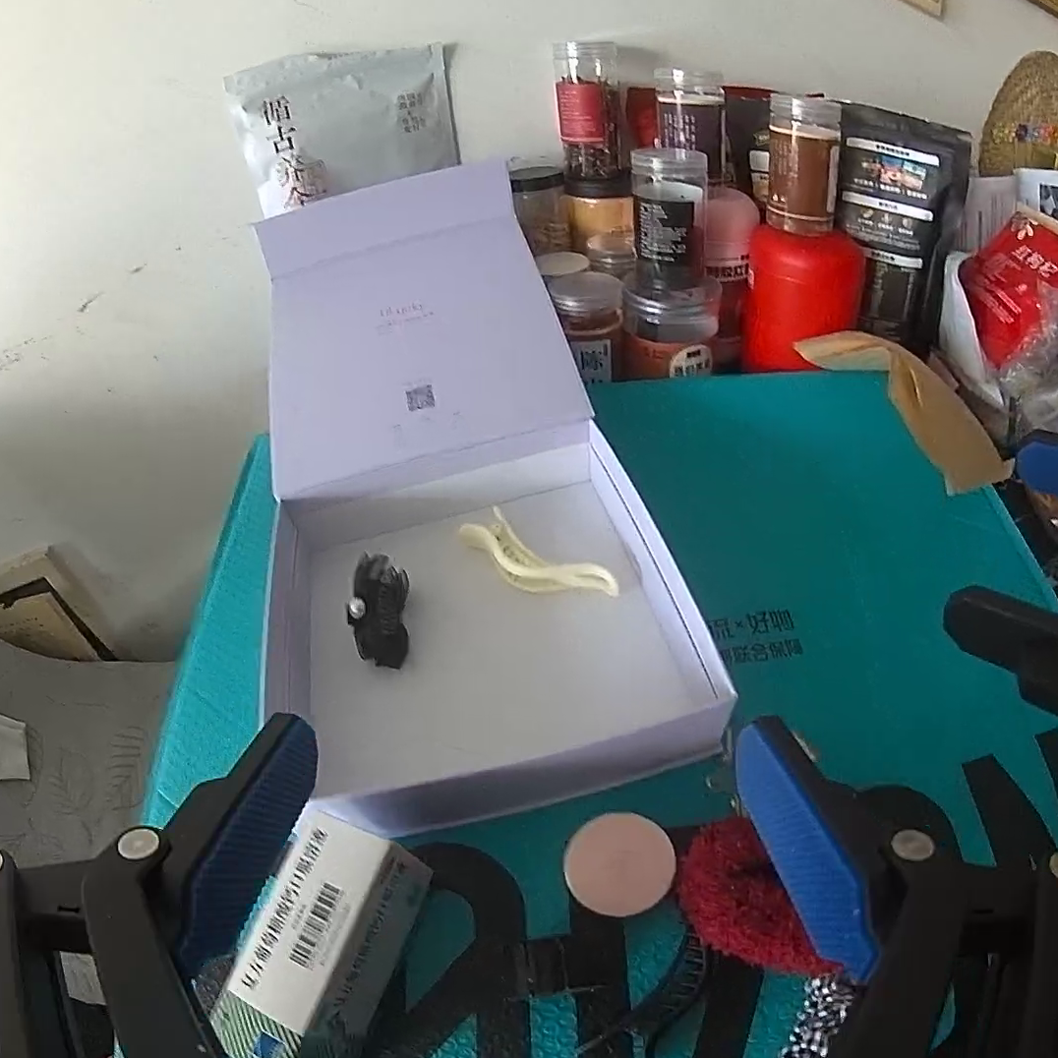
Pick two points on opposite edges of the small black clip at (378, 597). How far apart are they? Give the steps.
Physical span ≈ 6.7 cm
Edge pixels: (378, 554), (378, 665)
Apparent span = 665 - 554 = 111 px
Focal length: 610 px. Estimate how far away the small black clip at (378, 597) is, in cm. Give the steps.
Distance from the camera = focal length × physical span / apparent span = 610 × 6.7 / 111 = 36.8 cm
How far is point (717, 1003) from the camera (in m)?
0.208
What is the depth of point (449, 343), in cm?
43.1
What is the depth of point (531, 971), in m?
0.201
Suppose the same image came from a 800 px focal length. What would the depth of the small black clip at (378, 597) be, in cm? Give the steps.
Distance from the camera = focal length × physical span / apparent span = 800 × 6.7 / 111 = 48.3 cm
